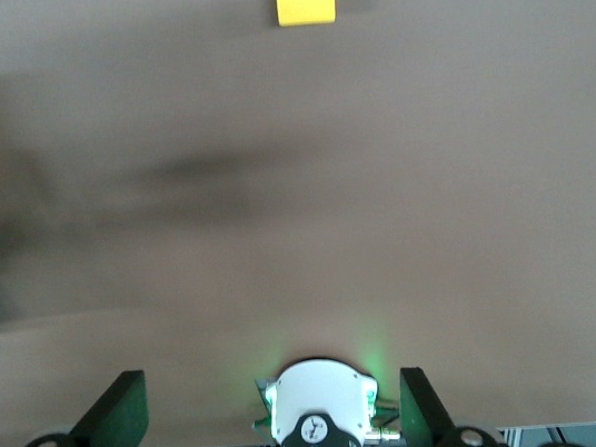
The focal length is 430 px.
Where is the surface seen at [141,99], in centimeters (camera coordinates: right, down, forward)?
(-16.9, -13.5, 46.5)

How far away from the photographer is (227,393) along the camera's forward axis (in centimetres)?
74.9

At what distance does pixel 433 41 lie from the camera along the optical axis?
1.375 ft

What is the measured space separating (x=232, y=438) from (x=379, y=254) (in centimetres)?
51.3

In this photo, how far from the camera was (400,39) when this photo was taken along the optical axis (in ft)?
1.376

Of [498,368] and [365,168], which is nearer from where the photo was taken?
[365,168]

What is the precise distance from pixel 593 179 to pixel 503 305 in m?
0.210

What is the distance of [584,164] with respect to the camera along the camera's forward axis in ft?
1.582

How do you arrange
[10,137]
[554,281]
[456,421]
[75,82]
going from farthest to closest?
[456,421]
[554,281]
[10,137]
[75,82]

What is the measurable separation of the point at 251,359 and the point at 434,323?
0.292 metres

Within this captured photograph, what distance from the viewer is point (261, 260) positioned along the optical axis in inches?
22.90

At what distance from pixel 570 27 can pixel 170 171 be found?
446 mm

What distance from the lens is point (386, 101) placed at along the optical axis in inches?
17.90

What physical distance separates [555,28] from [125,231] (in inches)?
21.23

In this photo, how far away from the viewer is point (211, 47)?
43.2 centimetres

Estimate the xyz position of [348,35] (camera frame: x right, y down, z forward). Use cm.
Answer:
(5.0, -18.6, 42.0)

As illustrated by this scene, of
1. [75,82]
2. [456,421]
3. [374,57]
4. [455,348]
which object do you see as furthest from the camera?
[456,421]

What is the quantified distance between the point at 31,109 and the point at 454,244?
20.74 inches

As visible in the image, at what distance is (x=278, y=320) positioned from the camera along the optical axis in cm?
64.5

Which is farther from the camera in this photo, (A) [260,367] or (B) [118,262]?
(A) [260,367]

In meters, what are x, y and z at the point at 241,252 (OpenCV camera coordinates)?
(-0.075, 0.039, 0.576)

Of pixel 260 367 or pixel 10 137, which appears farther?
pixel 260 367

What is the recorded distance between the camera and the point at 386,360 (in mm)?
684
